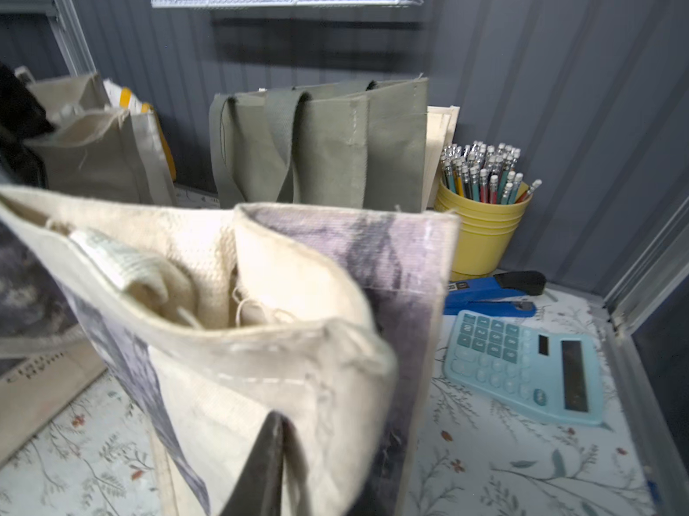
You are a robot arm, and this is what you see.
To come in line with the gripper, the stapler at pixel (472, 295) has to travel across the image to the left.
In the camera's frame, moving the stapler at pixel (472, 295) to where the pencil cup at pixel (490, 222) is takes 0.1 cm right, 9.4 cm up and 4.0 cm back.
